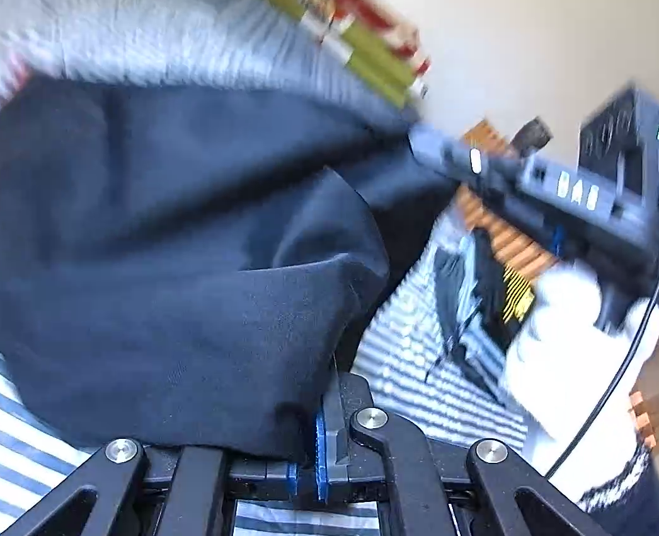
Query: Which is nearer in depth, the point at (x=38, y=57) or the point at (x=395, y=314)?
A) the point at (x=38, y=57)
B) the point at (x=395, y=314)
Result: A
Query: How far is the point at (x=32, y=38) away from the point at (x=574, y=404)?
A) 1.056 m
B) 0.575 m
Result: B
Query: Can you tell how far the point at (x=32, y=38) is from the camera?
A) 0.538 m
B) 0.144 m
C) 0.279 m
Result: C
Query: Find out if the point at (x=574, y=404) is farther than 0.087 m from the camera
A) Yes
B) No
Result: A
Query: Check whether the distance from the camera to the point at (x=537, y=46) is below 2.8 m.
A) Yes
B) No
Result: A
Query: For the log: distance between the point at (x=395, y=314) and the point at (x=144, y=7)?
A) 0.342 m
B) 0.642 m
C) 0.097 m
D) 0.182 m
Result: B
